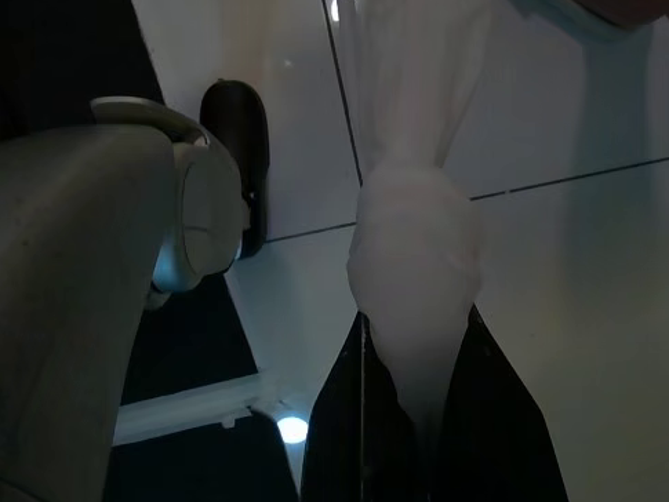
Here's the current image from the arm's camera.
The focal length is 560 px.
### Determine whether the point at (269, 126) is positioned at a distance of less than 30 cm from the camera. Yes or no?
No

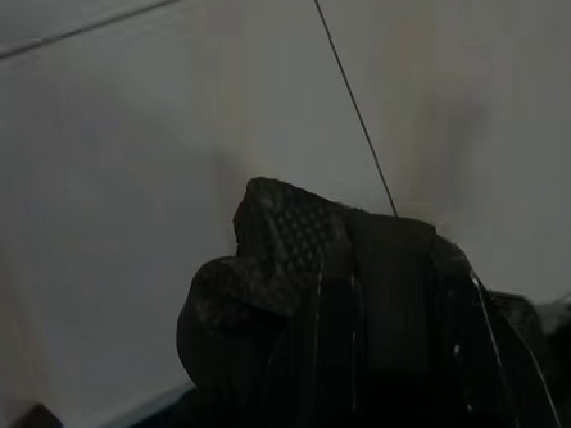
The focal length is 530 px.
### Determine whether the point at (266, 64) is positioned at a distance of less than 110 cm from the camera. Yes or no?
Yes

